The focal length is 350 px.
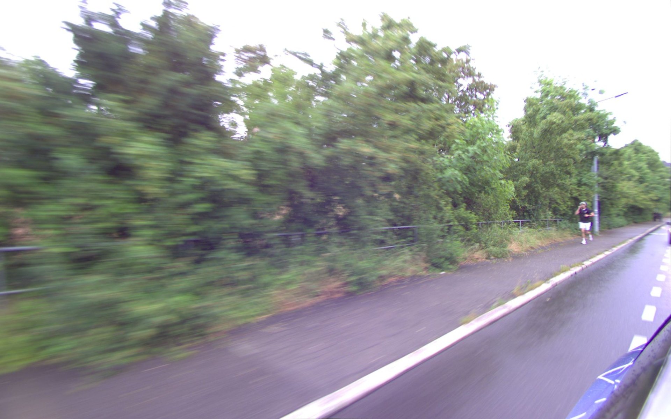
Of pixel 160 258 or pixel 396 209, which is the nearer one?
pixel 160 258

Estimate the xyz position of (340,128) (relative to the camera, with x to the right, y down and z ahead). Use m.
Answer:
(0.18, -1.38, 6.46)

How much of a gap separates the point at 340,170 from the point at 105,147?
442cm

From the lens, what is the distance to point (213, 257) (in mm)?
4951

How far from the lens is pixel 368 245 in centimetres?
808

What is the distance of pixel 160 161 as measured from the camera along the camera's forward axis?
4.05 metres

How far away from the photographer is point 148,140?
4.64 metres

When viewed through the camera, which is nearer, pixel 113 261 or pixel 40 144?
pixel 113 261

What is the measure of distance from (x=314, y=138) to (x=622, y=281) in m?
7.18

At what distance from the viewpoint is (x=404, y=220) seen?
928 cm

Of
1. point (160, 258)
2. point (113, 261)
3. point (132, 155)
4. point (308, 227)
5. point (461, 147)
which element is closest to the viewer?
point (113, 261)

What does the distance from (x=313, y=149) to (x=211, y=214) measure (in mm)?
2170

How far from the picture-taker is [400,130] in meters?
6.87

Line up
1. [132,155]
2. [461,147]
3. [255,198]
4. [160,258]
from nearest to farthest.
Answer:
[132,155]
[160,258]
[255,198]
[461,147]

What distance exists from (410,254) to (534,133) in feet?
36.2

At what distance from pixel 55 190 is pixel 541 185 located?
52.2 ft

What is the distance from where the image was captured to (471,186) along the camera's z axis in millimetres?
10894

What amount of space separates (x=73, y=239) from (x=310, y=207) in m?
3.55

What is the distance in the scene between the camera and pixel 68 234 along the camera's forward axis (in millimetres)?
3808

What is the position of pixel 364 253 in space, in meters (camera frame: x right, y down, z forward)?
(0.68, 0.93, 7.02)

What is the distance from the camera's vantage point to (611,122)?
66.3ft

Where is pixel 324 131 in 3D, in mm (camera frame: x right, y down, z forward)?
(-114, -1242, 6025)

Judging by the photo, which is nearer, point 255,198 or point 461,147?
point 255,198
